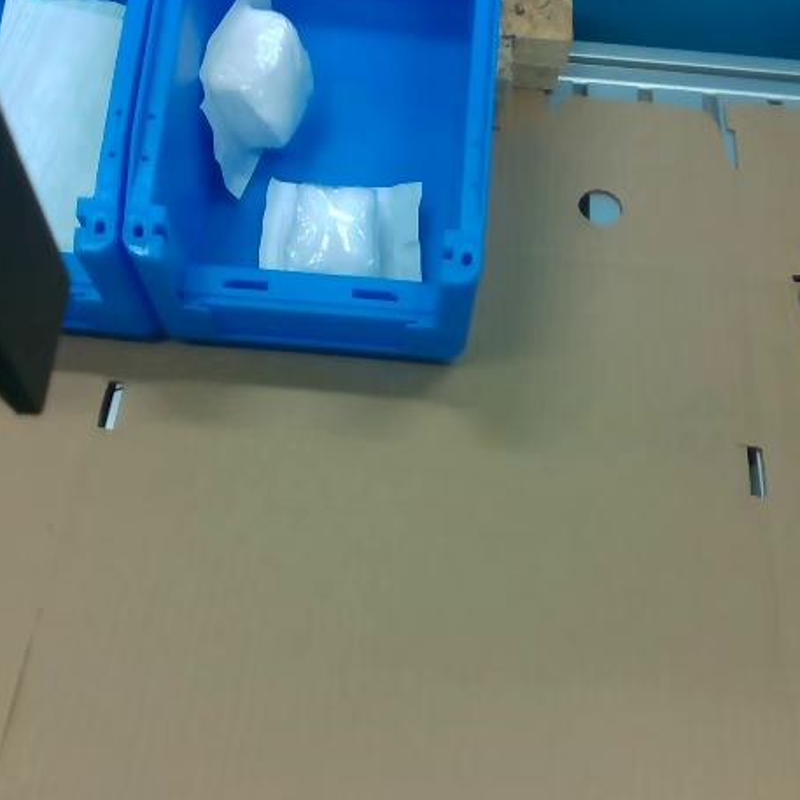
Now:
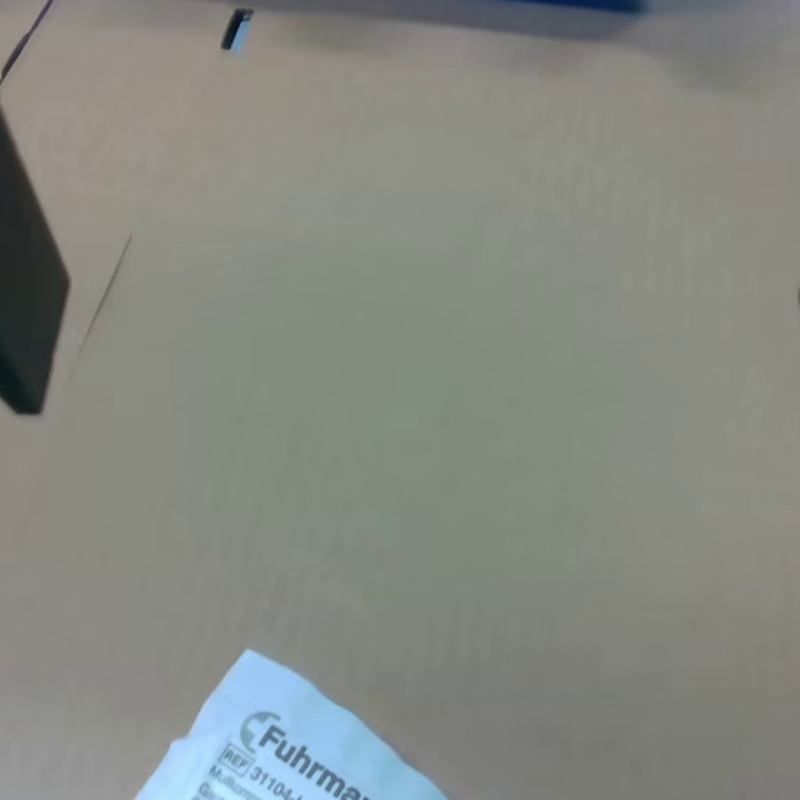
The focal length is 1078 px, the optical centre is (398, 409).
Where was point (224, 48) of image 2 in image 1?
[101, 426]
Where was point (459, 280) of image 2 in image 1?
[307, 658]
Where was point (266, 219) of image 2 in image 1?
[146, 609]
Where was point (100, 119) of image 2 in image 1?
out of view
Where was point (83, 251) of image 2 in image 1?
out of view
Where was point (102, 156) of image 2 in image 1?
[2, 555]
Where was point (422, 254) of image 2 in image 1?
[276, 634]
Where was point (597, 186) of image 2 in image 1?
[416, 551]
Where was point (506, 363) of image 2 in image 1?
[346, 739]
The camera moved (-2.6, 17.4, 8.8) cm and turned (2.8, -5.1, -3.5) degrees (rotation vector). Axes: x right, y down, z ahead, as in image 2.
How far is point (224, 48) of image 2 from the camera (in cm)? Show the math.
Same point in image 1: (101, 426)
Lens distortion: small
With the camera's turn undone = (101, 426) rotated by (-2.8, 5.1, 3.5) degrees = (200, 463)
Parallax in y = 463 - 48 = 415 px
Pixels from centre = 463 - 409 = 54 px
Depth = (focal length · move down - pixels from centre · move ahead) / parallax = (1078 · 17.4 - 54 · 8.8) / 415 = (18757.2 - 475.2) / 415 = 18282 / 415 = 44.1 cm
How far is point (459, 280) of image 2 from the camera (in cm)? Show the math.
Same point in image 1: (307, 658)
Lens distortion: small
With the camera's turn undone = (307, 658) rotated by (-2.8, 5.1, 3.5) degrees = (386, 710)
Parallax in y = 710 - 280 = 430 px
Pixels from centre = 710 - 409 = 301 px
Depth = (focal length · move down - pixels from centre · move ahead) / parallax = (1078 · 17.4 - 301 · 8.8) / 430 = (18757.2 - 2648.8) / 430 = 16108.4 / 430 = 37.5 cm
